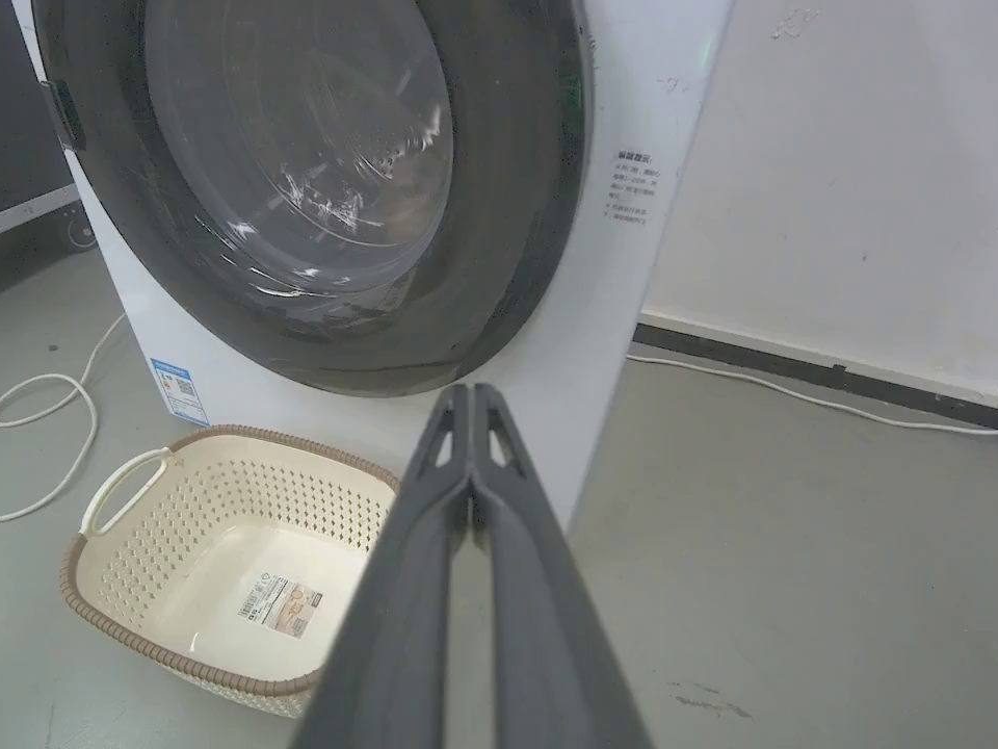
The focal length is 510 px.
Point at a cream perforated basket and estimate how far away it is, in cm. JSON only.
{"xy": [213, 575], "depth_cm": 61.0}
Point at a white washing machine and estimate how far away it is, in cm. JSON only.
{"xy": [379, 170], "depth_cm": 45.4}
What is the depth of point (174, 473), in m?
0.578
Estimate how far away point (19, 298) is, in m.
1.088
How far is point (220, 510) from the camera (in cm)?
64.4
